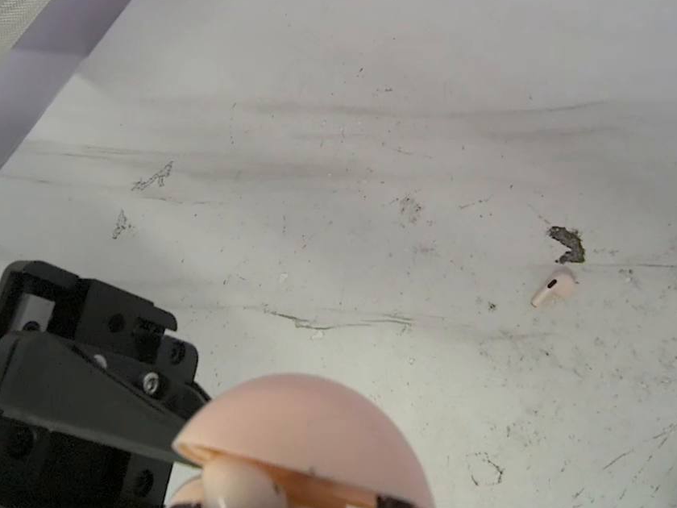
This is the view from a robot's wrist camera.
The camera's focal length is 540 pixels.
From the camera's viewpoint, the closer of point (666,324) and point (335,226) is point (666,324).
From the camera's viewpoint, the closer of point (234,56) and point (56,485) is point (56,485).
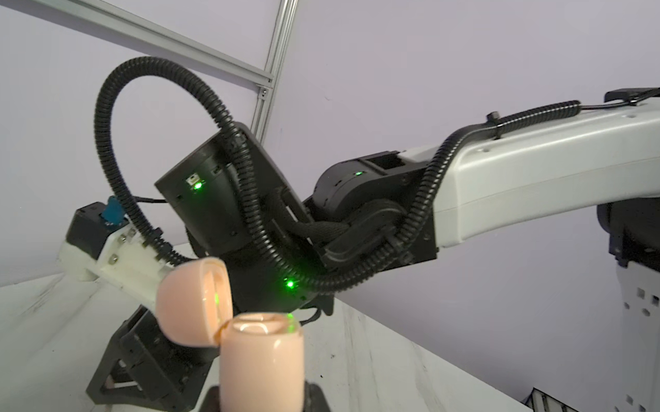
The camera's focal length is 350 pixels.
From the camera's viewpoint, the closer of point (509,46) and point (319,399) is point (319,399).
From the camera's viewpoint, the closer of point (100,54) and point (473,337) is point (100,54).
